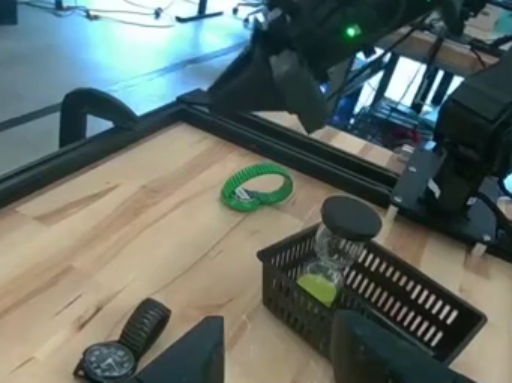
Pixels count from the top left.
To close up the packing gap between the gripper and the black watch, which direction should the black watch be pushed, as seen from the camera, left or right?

right

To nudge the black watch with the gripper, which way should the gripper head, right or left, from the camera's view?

left

